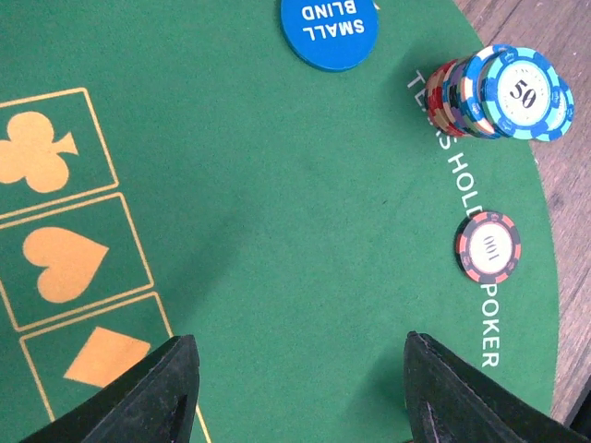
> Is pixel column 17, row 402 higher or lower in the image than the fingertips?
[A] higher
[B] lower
[B] lower
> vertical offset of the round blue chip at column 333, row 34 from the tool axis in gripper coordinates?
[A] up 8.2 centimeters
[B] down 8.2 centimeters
[A] up 8.2 centimeters
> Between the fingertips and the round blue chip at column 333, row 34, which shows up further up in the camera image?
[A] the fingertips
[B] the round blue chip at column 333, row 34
[B] the round blue chip at column 333, row 34
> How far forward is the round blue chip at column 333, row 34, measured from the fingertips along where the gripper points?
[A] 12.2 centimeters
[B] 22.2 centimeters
[A] 12.2 centimeters
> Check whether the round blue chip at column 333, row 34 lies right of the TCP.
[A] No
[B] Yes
[B] Yes
